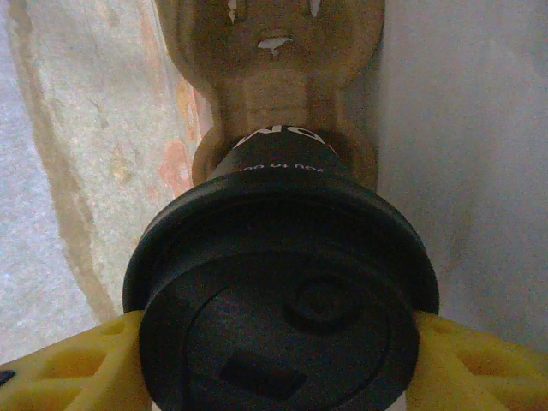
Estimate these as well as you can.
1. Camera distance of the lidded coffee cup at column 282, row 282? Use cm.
7.0 cm
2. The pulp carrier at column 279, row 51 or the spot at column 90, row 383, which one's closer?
the spot at column 90, row 383
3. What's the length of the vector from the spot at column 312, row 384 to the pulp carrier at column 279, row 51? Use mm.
171 mm
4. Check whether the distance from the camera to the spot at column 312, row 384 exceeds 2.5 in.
yes
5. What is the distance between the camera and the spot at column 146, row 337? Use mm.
76 mm
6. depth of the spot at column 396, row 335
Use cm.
7.6 cm
